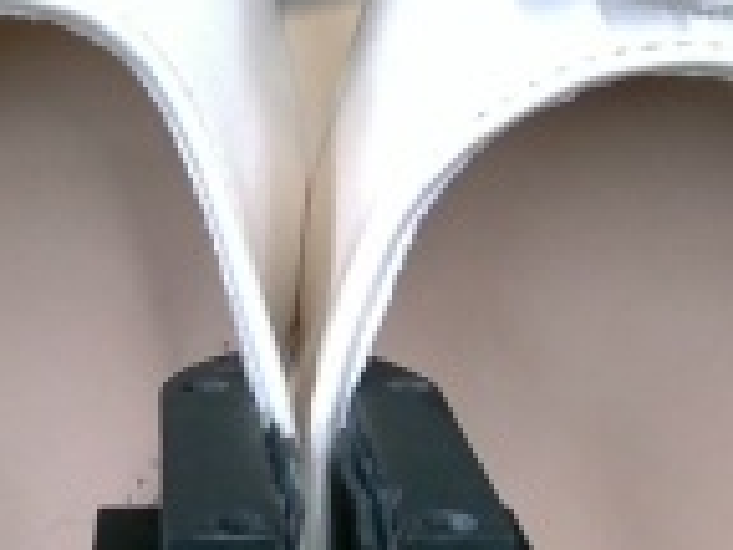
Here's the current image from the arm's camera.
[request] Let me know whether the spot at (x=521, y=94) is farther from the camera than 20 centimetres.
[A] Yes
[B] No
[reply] B
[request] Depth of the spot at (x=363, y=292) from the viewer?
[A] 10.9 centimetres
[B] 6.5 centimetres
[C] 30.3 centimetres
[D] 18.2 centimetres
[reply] A
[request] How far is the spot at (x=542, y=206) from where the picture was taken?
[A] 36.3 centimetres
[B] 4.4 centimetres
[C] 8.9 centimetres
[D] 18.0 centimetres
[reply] D
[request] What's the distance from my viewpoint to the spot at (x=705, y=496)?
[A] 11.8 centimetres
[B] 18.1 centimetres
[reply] B
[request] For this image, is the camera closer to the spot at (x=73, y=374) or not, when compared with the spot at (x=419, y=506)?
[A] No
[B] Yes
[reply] A
